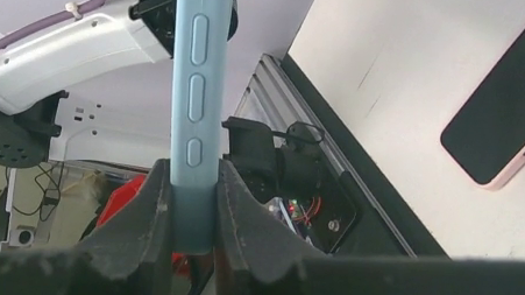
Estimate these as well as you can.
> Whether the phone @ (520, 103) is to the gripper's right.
Yes
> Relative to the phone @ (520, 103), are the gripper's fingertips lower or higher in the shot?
Lower
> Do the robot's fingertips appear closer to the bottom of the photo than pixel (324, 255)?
No
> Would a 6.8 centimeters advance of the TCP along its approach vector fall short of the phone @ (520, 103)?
Yes
